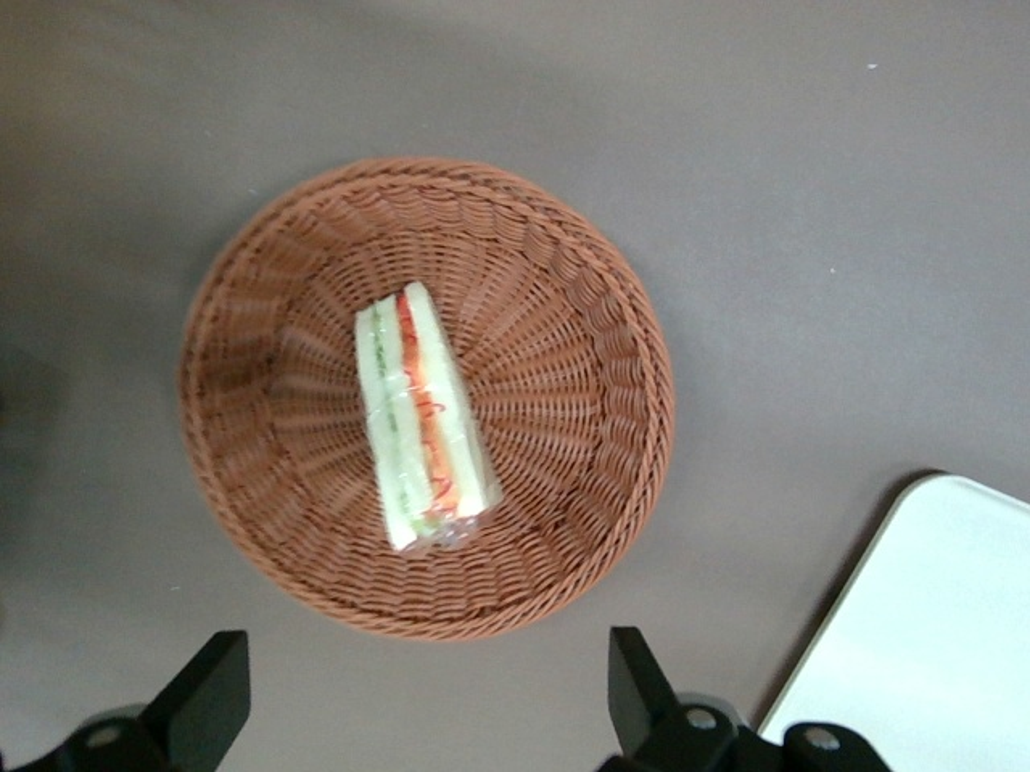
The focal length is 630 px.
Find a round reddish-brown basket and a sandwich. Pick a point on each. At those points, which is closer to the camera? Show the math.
Round reddish-brown basket: at (597, 484), depth ≈ 40.3 cm
Sandwich: at (422, 420), depth ≈ 32.5 cm
Comparison: 32.5 < 40.3
Closer to the camera: sandwich
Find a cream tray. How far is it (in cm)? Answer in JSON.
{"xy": [942, 644], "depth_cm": 45.3}
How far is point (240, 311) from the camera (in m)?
0.37
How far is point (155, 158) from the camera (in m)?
0.39
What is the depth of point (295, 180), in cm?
39.0
